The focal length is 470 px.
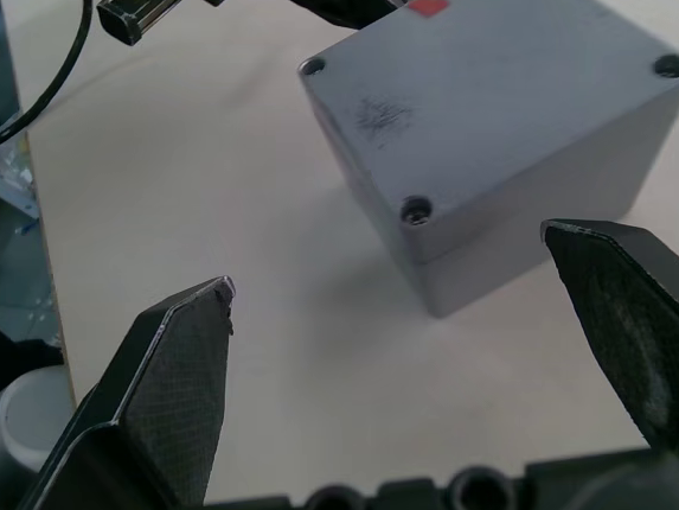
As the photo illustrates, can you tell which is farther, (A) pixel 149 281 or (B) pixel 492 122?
(A) pixel 149 281

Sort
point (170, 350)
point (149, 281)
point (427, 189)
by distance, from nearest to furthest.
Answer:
1. point (170, 350)
2. point (427, 189)
3. point (149, 281)

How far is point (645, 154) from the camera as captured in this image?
0.390ft

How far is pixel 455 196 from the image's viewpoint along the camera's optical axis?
0.326 feet

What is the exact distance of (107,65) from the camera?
0.264 m

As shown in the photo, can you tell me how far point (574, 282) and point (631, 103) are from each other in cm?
4.3

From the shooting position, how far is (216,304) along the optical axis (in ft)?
0.307

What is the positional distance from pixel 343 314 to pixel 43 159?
0.595ft

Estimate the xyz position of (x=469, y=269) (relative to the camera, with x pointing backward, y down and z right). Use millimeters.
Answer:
(-126, 4, 36)

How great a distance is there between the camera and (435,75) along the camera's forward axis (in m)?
0.119

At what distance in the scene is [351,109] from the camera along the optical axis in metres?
0.120

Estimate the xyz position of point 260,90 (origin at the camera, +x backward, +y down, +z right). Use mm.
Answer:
(-228, -81, -39)

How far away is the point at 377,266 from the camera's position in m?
0.165

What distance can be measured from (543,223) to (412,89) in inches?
1.88

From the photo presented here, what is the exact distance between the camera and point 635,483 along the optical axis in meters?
0.042

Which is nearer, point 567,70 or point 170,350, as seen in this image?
point 170,350

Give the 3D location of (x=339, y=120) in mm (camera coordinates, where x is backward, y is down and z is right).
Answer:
(-120, -35, 0)

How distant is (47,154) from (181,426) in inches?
8.55

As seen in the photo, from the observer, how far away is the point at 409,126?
0.113 metres

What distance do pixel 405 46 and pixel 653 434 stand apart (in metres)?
0.107

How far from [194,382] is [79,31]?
27.8cm

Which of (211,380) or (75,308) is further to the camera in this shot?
(75,308)

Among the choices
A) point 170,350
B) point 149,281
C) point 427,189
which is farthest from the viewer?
point 149,281
